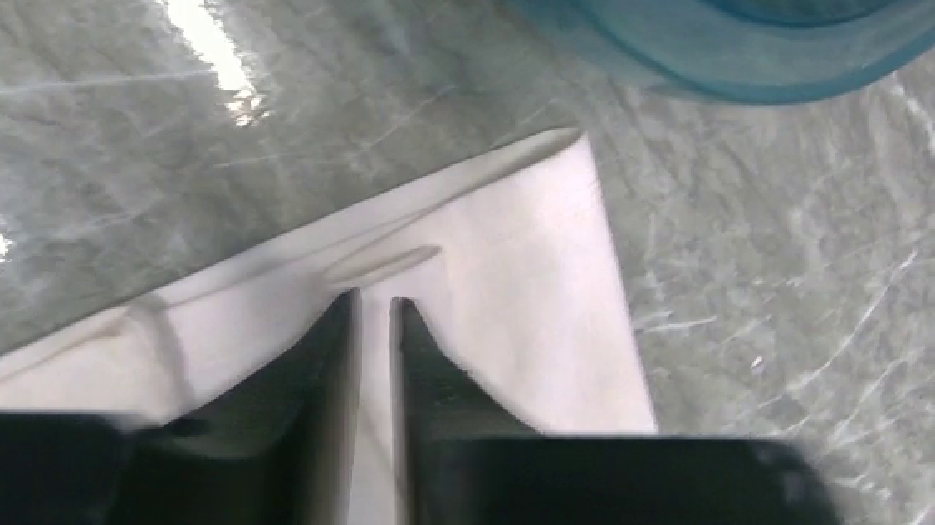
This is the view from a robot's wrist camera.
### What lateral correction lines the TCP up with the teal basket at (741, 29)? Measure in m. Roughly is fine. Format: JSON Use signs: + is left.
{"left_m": -0.07}

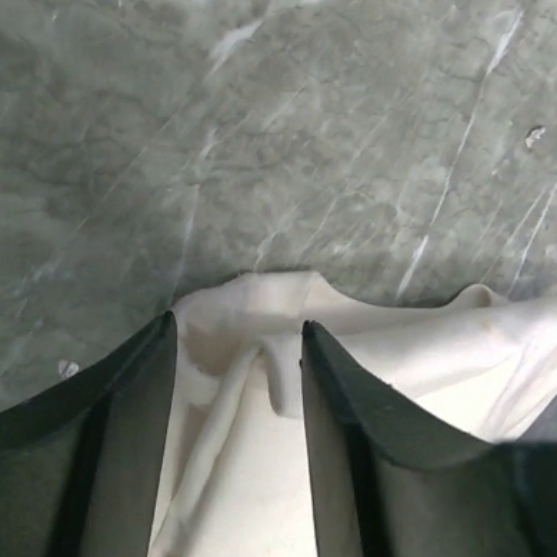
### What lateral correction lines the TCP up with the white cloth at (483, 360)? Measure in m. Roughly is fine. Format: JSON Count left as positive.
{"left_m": -0.10}

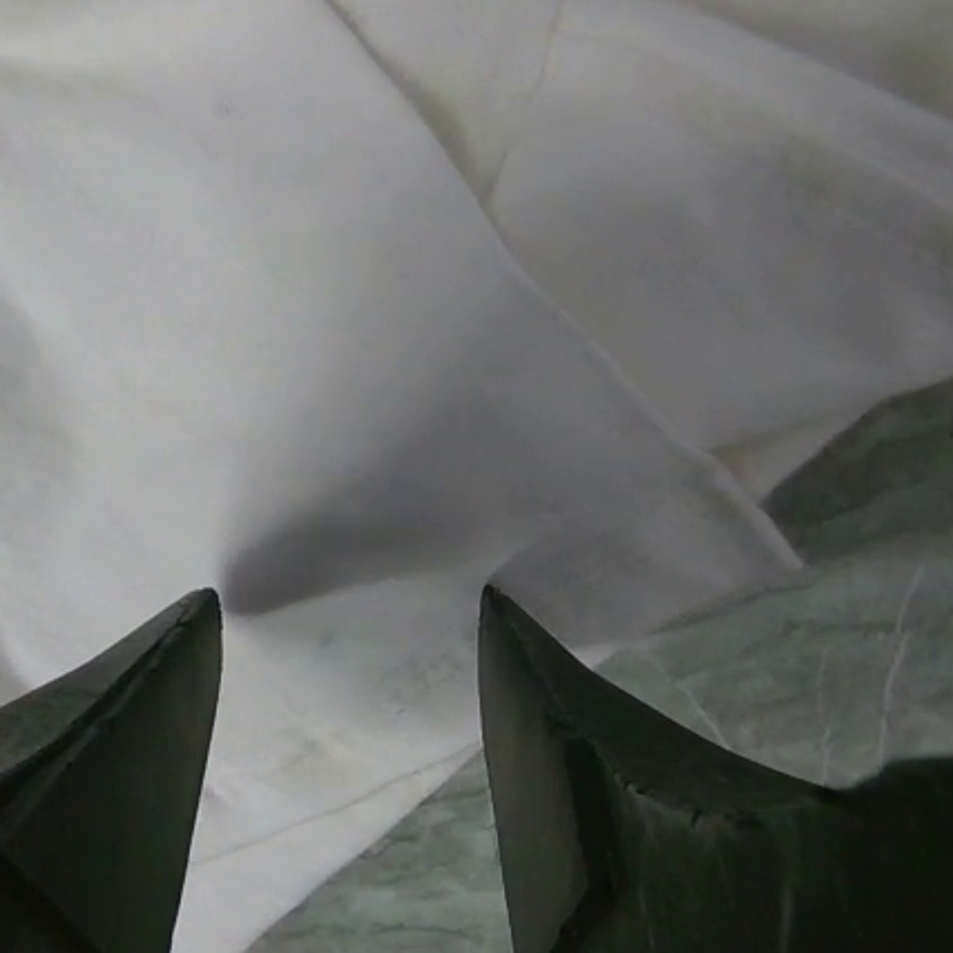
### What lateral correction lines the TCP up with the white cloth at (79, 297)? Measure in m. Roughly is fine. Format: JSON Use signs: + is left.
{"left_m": 0.05}

